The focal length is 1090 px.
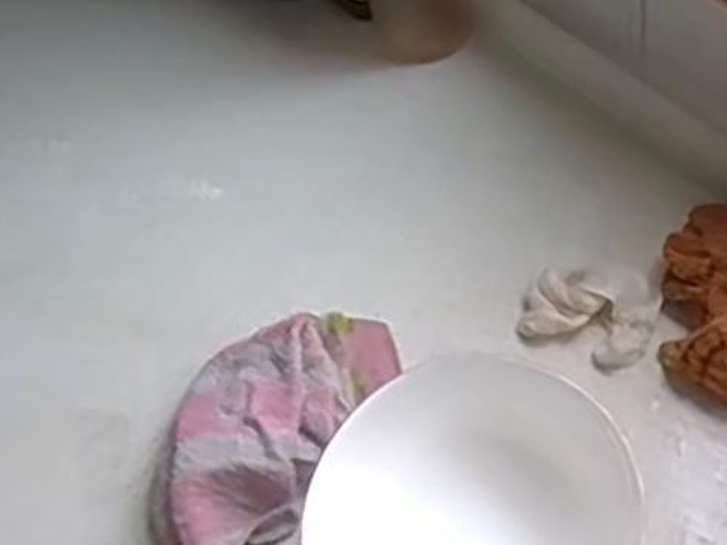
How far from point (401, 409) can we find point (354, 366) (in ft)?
0.347

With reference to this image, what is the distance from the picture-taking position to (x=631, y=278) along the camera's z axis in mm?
647

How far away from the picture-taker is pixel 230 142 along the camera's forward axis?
814 mm

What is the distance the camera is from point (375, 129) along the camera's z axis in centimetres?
79.3

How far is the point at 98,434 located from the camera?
683 millimetres

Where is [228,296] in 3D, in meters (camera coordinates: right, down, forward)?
(-0.084, 0.014, 0.720)

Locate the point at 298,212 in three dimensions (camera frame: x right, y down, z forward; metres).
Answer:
(-0.043, -0.042, 0.752)

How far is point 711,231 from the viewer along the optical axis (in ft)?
2.092

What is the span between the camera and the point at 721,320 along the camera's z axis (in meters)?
0.592

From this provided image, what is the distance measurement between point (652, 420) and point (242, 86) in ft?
1.392

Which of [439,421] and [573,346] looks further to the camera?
[573,346]

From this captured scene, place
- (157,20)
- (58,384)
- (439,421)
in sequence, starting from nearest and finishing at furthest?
(439,421), (58,384), (157,20)

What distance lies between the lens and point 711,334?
591 millimetres

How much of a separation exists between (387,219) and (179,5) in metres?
0.355

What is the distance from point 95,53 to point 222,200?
0.305 meters

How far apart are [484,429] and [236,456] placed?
136 mm

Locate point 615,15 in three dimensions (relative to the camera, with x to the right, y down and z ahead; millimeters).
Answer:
(186, -190, 778)

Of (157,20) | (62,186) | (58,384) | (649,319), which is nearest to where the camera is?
(649,319)

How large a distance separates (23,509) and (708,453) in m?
0.385

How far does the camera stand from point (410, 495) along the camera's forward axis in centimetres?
54.0

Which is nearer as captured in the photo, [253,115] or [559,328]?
[559,328]

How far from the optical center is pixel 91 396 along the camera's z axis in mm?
700

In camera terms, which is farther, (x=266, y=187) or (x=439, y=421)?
(x=266, y=187)
